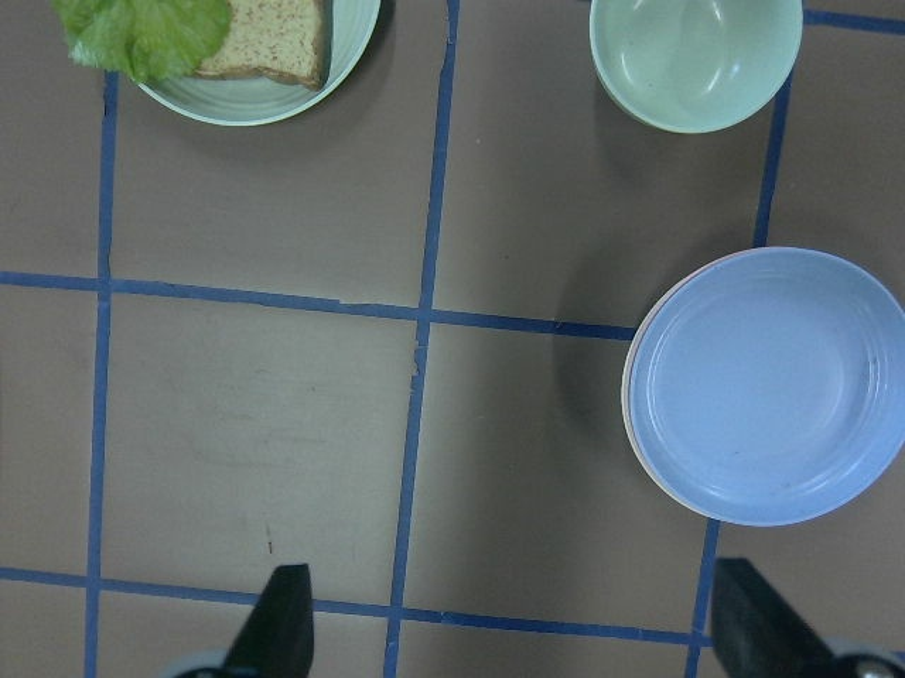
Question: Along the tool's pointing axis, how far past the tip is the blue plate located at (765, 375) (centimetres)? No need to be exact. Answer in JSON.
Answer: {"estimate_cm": 34}

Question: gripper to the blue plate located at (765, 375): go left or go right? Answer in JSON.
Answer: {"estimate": "right"}

